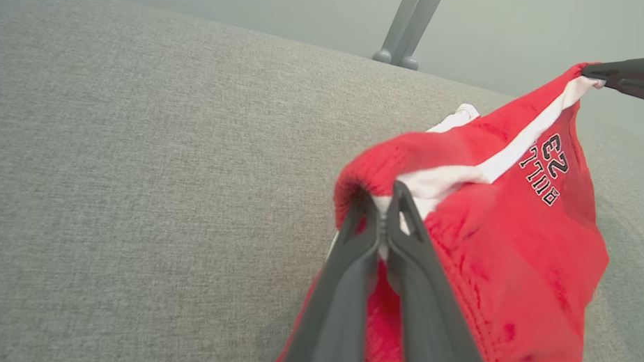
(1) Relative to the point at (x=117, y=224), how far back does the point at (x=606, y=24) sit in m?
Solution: 0.467
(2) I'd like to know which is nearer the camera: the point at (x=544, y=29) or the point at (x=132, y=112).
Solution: point at (x=132, y=112)
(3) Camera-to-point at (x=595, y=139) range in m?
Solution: 0.438
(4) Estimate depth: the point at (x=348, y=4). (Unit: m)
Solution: 0.609
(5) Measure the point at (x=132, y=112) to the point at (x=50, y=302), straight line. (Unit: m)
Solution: 0.123
